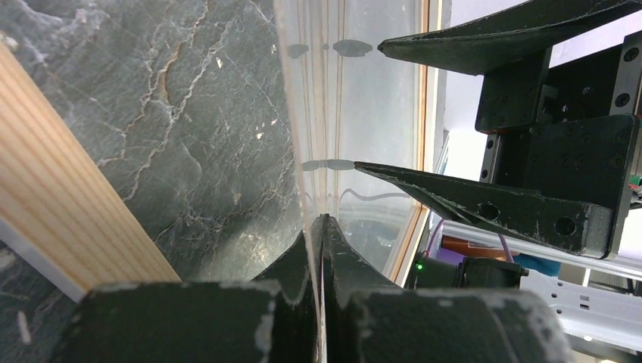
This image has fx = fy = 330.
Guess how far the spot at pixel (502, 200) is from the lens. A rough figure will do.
0.16 metres
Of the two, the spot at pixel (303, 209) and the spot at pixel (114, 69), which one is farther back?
The spot at pixel (303, 209)
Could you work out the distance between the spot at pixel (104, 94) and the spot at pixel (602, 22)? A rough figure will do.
0.19 metres
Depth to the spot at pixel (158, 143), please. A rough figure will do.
0.09 metres
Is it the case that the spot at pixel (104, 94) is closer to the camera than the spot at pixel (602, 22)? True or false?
True
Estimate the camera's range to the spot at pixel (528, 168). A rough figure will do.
0.17 metres
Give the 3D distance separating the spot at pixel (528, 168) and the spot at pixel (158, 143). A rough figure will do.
0.18 metres
